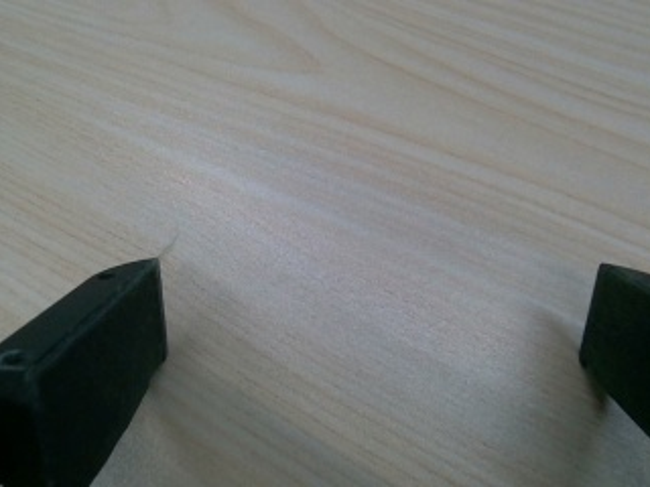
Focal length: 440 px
Q1. Camera distance of pixel (145, 220) (m)? A rough figure will do. Just the number.
A1. 0.11

Q2. Depth reading at pixel (242, 165) (m)? A rough figure will do. Just the number.
A2. 0.12

Q3. Which is at less depth: pixel (301, 295) or pixel (100, 388)?
A3. pixel (100, 388)

Q4. What depth would a depth sensor at the camera report for pixel (421, 80) (m)? A rough figure will do. Just the number.
A4. 0.14

Q5. What's the distance to pixel (480, 327) from the camera position (m)? A rough figure will do. Just the number.
A5. 0.10

Q6. Report the depth value at pixel (307, 402). Measure in m. A rough figure will do. Just the number.
A6. 0.09

Q7. How far is pixel (242, 165) from pixel (100, 388) (m)? A rough figure will do. Just the number.
A7. 0.07

